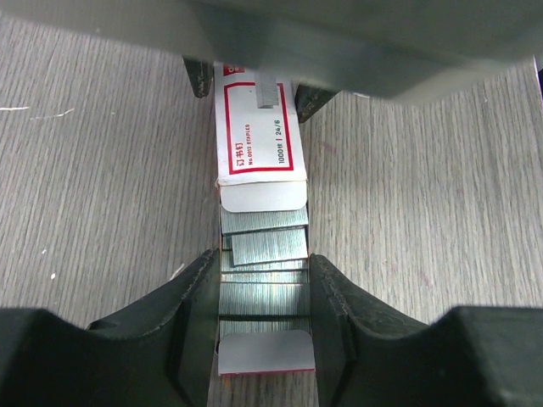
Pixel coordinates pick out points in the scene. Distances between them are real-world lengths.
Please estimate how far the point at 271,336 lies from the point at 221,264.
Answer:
3.3cm
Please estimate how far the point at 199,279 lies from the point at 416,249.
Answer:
10.5cm
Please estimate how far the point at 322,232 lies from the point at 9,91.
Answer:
16.4cm
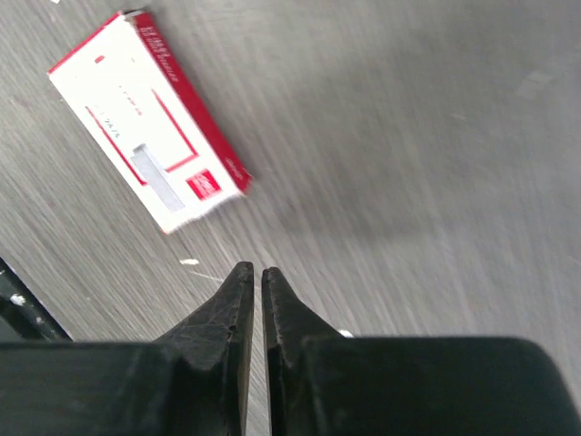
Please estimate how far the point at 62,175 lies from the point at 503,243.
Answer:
18.1cm
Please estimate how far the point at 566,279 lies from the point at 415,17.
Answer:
11.6cm
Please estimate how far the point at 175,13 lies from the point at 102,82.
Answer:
3.3cm
